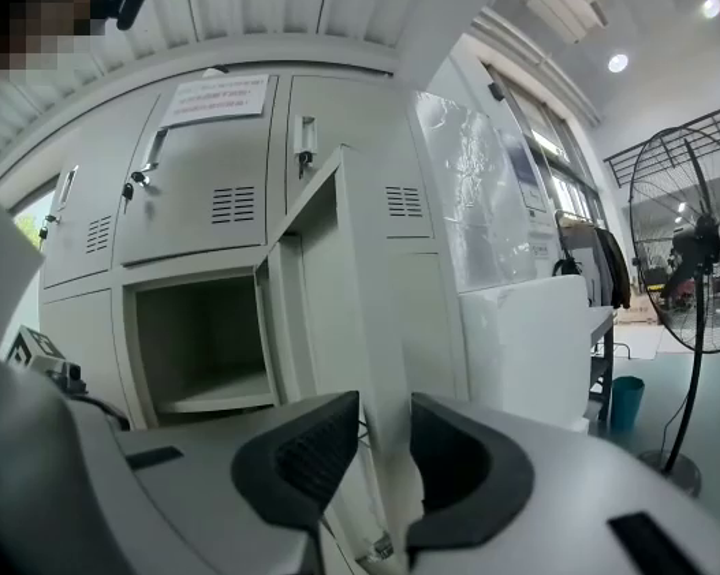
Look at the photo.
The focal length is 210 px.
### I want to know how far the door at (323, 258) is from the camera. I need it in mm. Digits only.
151

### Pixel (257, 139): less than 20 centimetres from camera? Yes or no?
no

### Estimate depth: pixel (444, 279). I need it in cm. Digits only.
36.3

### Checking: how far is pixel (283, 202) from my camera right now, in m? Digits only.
0.315

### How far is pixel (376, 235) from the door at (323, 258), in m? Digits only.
0.059

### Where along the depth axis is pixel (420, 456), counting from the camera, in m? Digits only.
0.082

